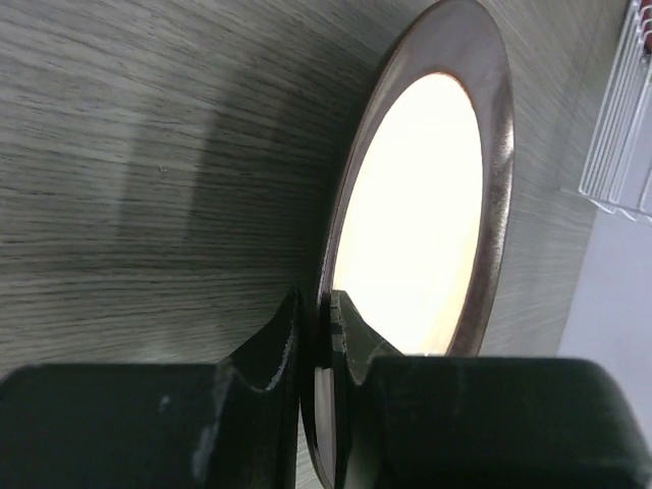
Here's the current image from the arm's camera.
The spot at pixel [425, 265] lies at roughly 9 in from the camera.
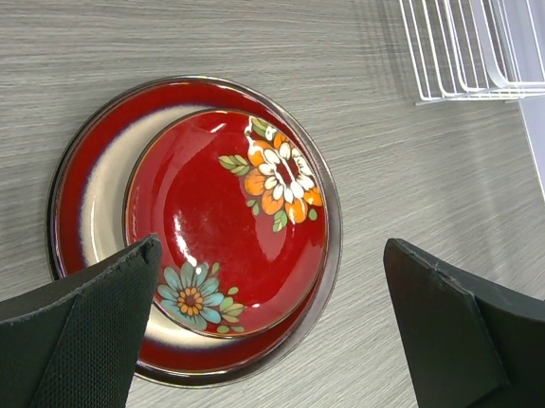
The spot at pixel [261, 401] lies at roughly 12 in from the camera.
